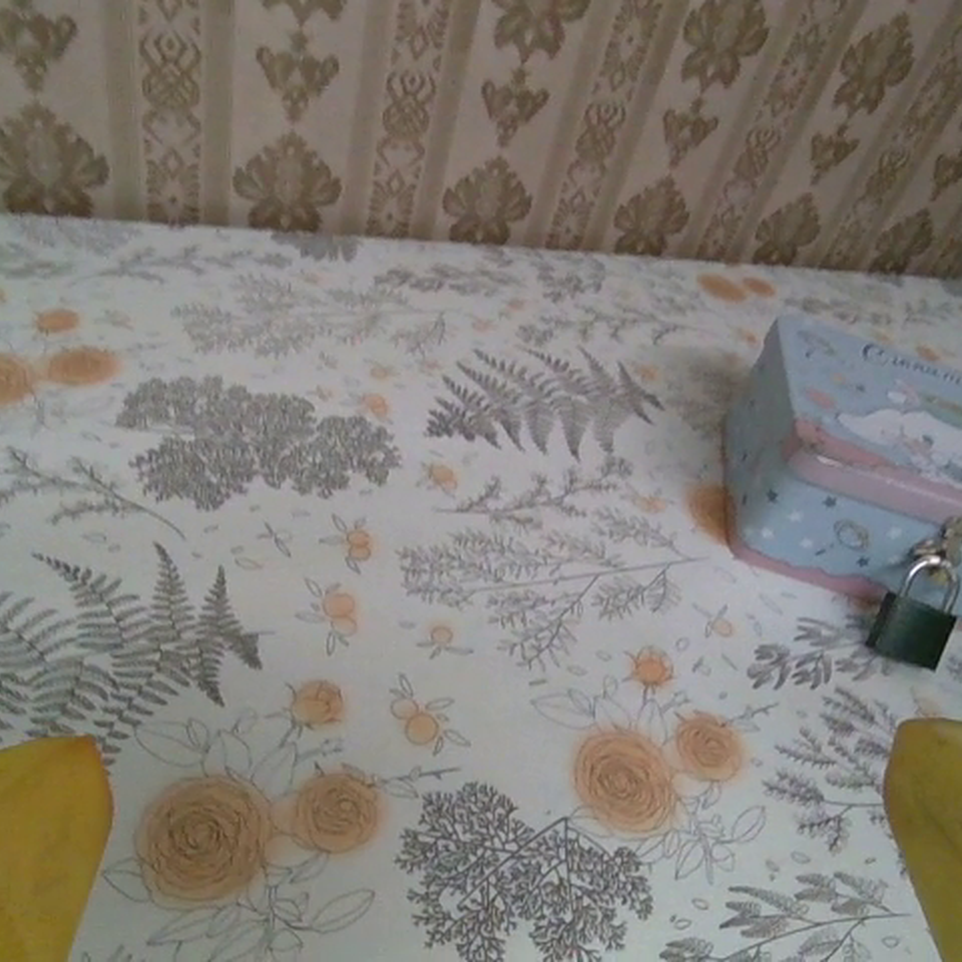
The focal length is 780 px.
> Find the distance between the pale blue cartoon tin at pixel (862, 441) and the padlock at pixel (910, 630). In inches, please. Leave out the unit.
3.5
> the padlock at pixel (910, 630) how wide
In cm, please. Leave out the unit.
3.3
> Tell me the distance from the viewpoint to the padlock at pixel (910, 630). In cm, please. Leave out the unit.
35.9
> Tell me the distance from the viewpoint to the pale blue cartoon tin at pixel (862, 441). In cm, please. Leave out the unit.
35.8
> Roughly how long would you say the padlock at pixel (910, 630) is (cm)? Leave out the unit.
5.2
